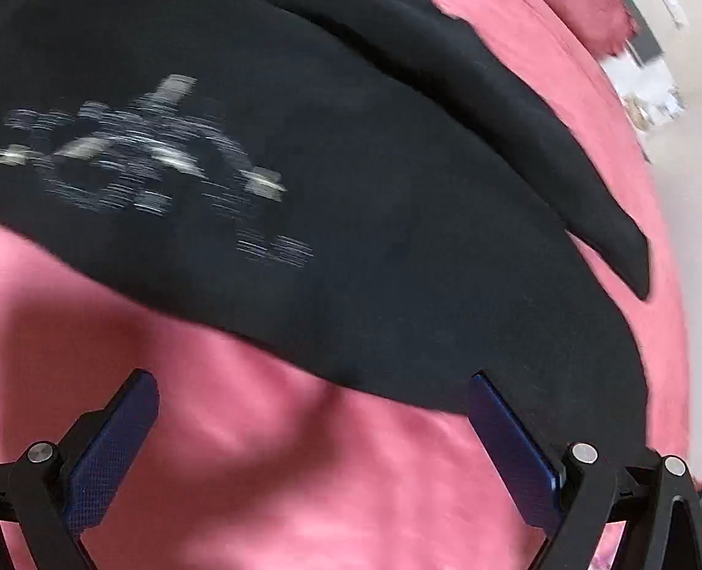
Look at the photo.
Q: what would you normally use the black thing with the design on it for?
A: it's a piece of clothing, so you'd wear it.
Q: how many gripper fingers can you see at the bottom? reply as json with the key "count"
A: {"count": 2}
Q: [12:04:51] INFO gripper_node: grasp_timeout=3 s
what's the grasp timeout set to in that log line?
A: 3 s
Q: Please estimate how far the pink bedspread located at x=9, y=350 lies from the white printed graphic located at x=143, y=155. Answer in millimeters. Just the number.
A: 99
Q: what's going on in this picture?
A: a black garment with a blurry silvery design is lying on pink fabric, with a robot-style gripper reaching in from the bottom.
